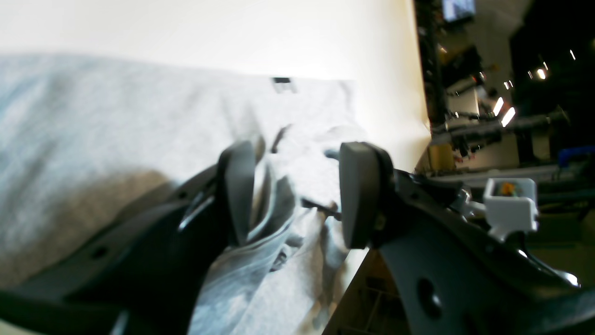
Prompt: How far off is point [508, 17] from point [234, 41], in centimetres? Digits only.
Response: 409.5

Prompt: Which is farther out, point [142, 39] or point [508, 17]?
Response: point [508, 17]

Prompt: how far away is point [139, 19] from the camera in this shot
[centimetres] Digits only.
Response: 13.7

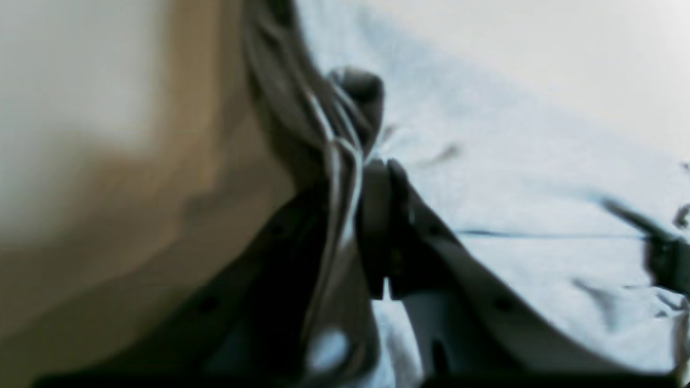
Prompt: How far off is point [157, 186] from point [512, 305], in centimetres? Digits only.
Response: 11.0

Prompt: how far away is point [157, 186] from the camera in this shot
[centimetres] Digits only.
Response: 11.2

